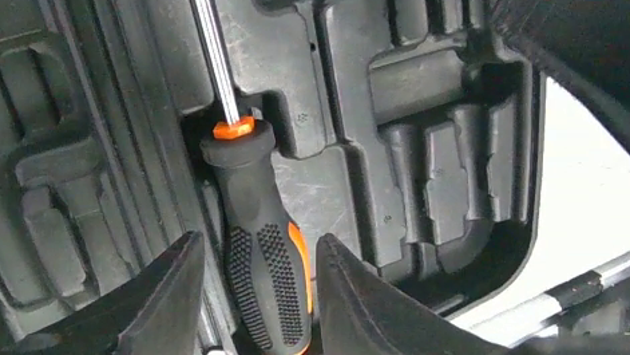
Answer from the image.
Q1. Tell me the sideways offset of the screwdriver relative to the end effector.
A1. Right by 0.002 metres

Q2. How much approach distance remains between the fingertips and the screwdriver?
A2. Roughly 0.017 metres

